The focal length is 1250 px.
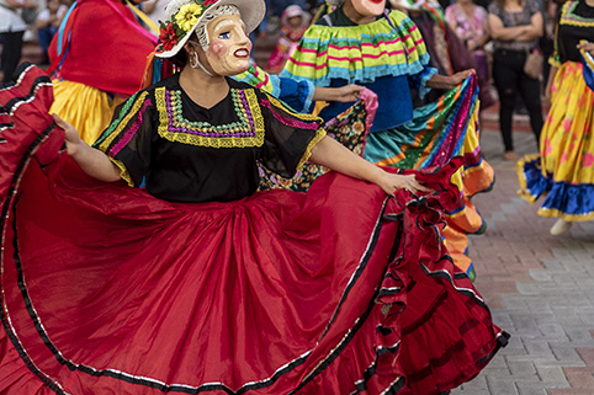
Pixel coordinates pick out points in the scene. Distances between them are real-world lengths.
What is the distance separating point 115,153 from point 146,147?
0.12 meters

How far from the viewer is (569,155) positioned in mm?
8550

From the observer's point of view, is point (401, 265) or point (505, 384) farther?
point (505, 384)

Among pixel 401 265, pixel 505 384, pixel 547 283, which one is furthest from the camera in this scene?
pixel 547 283

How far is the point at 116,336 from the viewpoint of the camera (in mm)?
4436

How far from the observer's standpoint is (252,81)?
232 inches

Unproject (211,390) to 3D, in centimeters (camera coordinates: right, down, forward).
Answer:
(-28, 64, 417)

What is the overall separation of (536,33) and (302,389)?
8387 mm

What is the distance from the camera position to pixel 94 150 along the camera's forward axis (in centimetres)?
453

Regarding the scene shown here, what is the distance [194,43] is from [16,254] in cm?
103

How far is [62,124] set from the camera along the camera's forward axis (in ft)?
14.3

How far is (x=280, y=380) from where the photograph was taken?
13.8 feet

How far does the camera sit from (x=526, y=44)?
12.2 m

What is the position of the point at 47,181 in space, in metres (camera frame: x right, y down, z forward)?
(-0.88, -0.06, 4.48)

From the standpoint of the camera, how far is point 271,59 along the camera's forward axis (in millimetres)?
13928

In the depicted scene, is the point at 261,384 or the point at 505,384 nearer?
the point at 261,384

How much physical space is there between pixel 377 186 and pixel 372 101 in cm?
136

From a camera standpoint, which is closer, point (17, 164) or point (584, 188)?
point (17, 164)

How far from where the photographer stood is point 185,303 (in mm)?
4366

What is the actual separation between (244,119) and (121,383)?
1.12m

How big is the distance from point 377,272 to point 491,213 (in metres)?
5.98

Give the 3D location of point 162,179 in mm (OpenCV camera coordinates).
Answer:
(-508, -70, 4743)

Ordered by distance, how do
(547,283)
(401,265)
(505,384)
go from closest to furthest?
(401,265) < (505,384) < (547,283)
